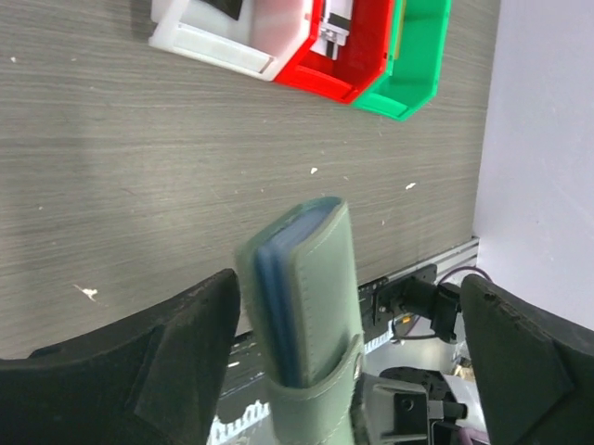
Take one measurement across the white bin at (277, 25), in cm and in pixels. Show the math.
Real size ≈ 13.2 cm
Opposite edges: (149, 40), (305, 40)
Apparent size = 305 − 149 = 156 px
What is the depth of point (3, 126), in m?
0.282
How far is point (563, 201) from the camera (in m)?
0.824
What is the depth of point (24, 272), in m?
0.308
